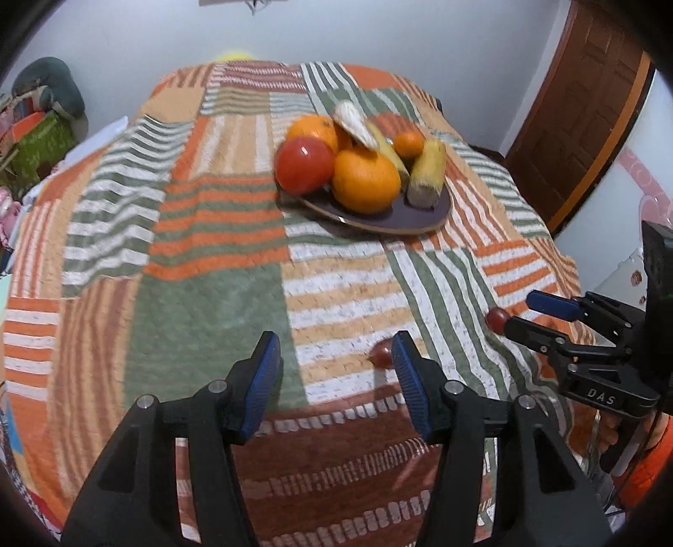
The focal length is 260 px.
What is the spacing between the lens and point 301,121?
21.5 cm

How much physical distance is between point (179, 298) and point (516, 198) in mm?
465

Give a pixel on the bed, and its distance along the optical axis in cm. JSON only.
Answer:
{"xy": [210, 294], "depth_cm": 16.1}

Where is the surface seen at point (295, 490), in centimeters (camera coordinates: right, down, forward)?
(-2.0, 10.4, 8.9)

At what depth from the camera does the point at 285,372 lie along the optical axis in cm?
14.1

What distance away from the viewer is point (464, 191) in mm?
300

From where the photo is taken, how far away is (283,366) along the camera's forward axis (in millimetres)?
143

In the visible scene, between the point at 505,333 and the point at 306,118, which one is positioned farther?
the point at 306,118

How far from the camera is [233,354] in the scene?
141 mm

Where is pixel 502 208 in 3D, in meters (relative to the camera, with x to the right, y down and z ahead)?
(0.232, -0.088, 0.304)

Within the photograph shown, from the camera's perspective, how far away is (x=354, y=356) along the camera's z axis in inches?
6.09

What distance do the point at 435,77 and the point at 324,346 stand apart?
170.9 centimetres

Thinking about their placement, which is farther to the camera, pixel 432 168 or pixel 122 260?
pixel 432 168

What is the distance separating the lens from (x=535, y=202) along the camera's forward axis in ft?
5.15

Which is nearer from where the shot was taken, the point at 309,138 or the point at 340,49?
the point at 309,138

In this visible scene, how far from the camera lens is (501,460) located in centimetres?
5.2

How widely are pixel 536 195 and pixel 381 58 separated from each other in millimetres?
1539

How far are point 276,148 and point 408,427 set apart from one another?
0.30 meters
